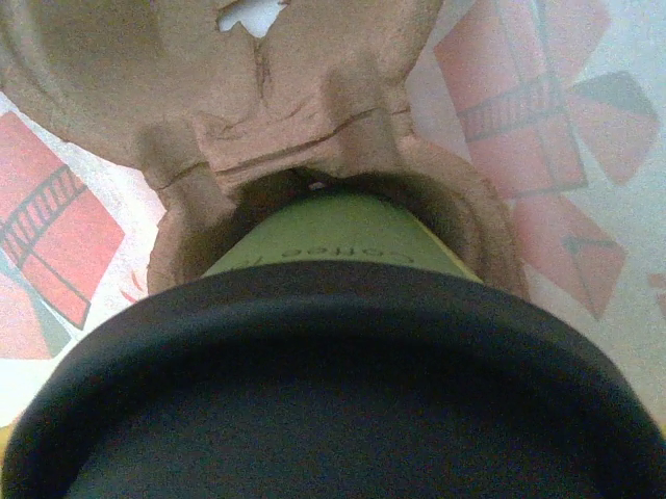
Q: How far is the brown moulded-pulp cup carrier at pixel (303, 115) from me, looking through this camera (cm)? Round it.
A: Around 11 cm
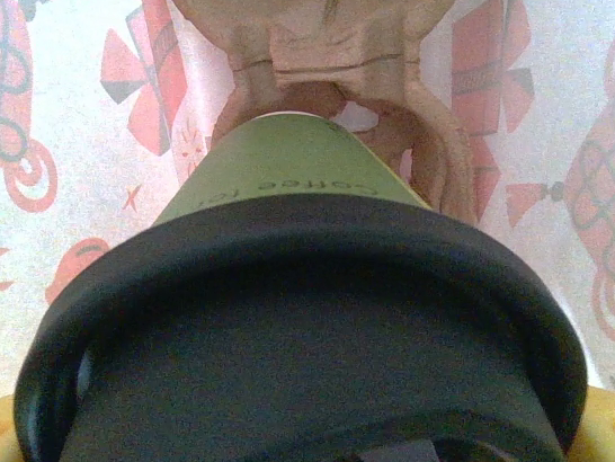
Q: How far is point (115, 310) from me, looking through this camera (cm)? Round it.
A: Around 6 cm
